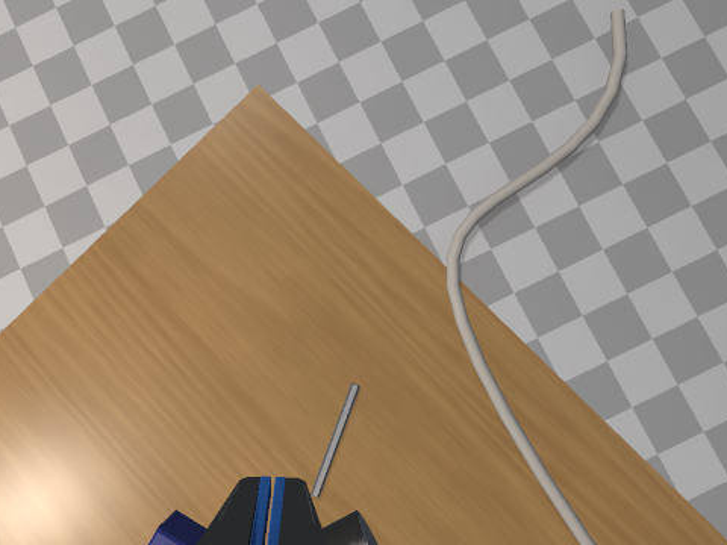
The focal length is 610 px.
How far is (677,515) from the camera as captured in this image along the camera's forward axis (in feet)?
0.857

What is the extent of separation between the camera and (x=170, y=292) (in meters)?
0.266

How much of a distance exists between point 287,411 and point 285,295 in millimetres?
50

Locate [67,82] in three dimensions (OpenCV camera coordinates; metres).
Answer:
(-0.140, -0.090, 0.276)

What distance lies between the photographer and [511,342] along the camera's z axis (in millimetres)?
267

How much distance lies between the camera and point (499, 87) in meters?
0.280

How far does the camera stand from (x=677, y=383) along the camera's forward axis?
0.267 metres

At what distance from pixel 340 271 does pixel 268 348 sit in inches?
1.83

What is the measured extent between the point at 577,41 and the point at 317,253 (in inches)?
6.01

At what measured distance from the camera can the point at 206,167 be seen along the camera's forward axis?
0.273 metres

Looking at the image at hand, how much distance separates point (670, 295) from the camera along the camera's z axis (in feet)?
0.890

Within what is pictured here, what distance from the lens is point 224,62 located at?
27.8cm

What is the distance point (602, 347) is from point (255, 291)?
152 millimetres

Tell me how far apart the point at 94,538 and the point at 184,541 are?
52 mm

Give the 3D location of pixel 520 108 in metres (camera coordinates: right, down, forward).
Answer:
(0.070, -0.074, 0.279)

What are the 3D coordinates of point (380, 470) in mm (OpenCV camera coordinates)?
(7, 85, 260)

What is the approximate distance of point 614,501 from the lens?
0.857 ft
